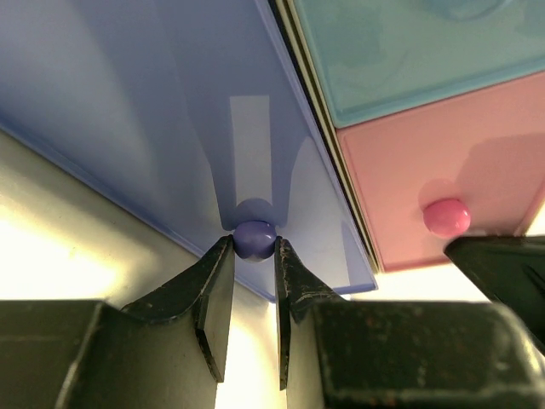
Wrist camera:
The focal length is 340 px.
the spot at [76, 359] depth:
3.2 centimetres
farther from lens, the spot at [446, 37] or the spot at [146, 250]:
the spot at [146, 250]
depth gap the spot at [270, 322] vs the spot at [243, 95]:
14.4 centimetres
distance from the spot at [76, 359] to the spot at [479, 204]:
17.4 centimetres
